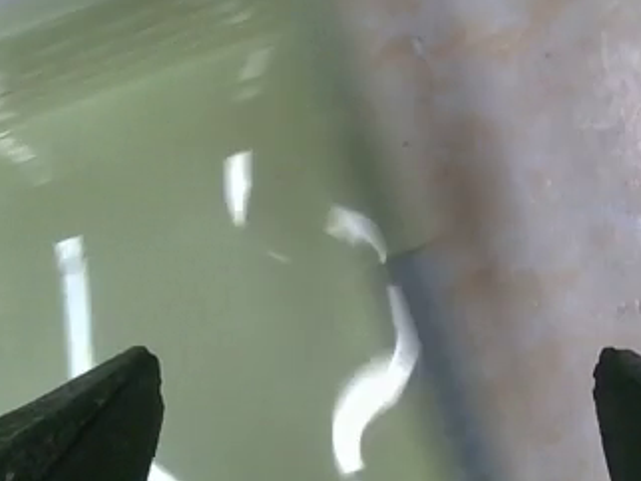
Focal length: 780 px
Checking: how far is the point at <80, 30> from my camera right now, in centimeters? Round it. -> 23 centimeters
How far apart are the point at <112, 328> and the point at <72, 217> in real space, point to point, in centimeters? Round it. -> 4 centimeters
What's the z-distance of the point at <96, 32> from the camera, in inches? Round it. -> 9 inches
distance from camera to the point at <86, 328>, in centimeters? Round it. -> 25 centimeters
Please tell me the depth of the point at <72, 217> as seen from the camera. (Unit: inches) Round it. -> 10 inches
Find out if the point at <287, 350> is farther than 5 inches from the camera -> yes
